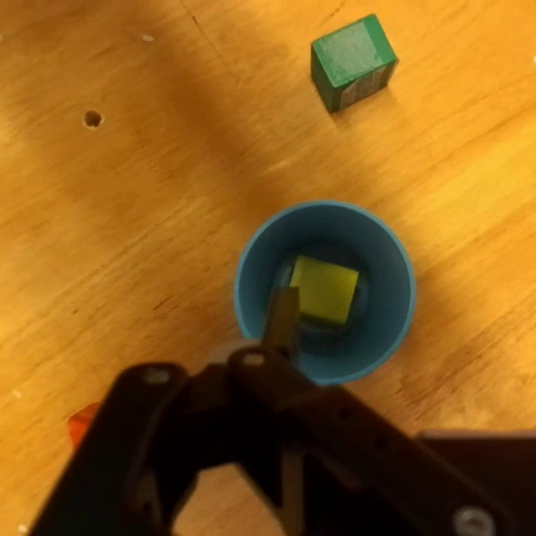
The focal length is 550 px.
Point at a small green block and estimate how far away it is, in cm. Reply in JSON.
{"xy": [353, 62], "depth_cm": 28.3}
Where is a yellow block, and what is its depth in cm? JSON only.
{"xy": [327, 290], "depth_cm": 28.2}
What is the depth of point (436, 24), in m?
0.333
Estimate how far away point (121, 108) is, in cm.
31.9
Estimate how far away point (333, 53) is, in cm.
28.4
